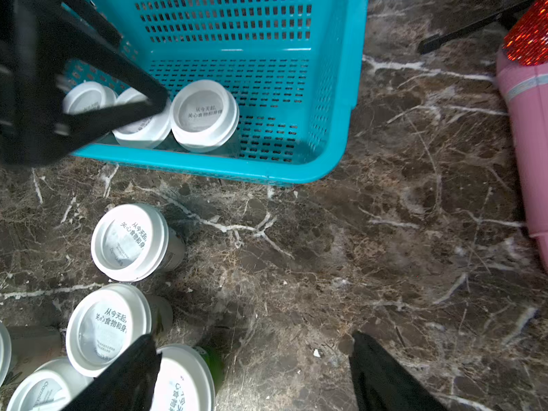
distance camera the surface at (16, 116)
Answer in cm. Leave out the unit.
8.2
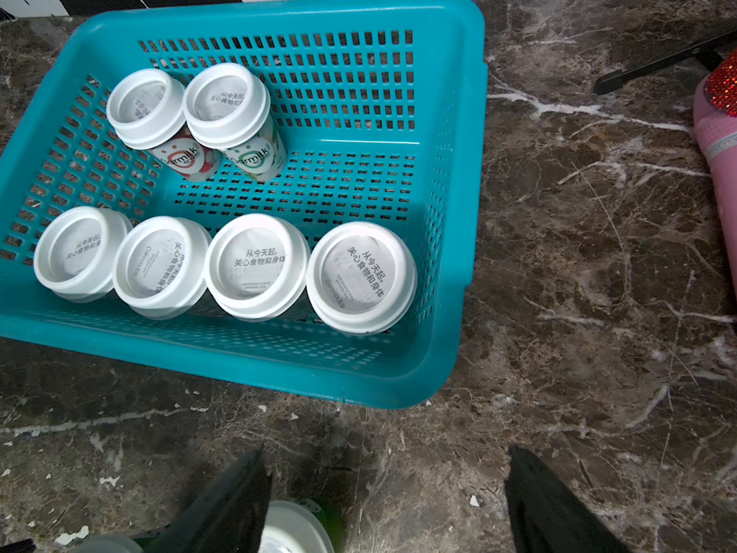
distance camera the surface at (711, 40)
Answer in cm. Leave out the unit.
23.8
